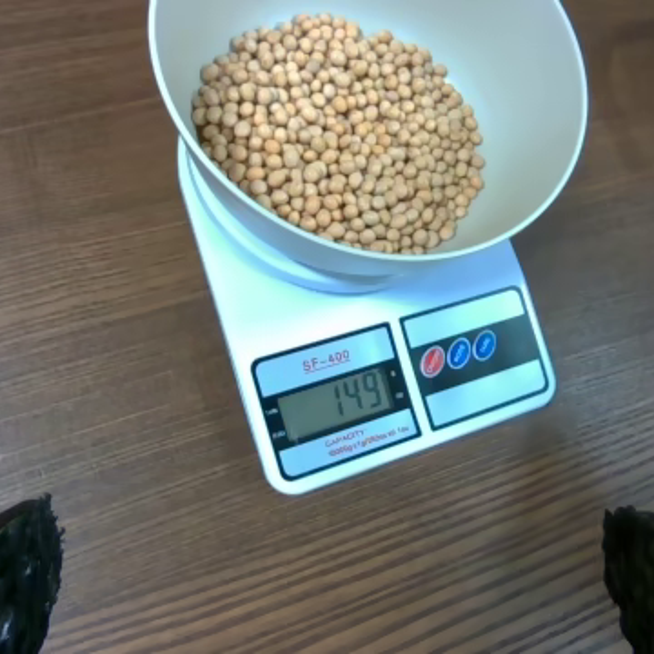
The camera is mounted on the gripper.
Measure how far the white bowl near <504, 44> and the scale near <387, 364> are from each other. In cm, please. Answer: Roughly 15.4 cm
Next: overall length of the display. In cm, please. Answer: Roughly 5.0 cm
Measure the width of the display from the image. In cm, please. Answer: Roughly 2.1 cm
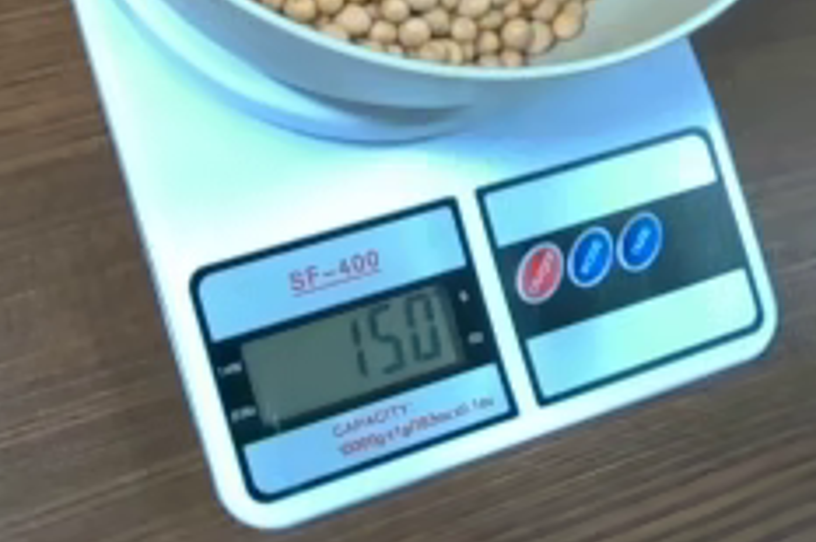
Measure how far the display near <344, 358> and the scale near <453, 277> are from each other. In cm, please. Answer: Roughly 3.3 cm
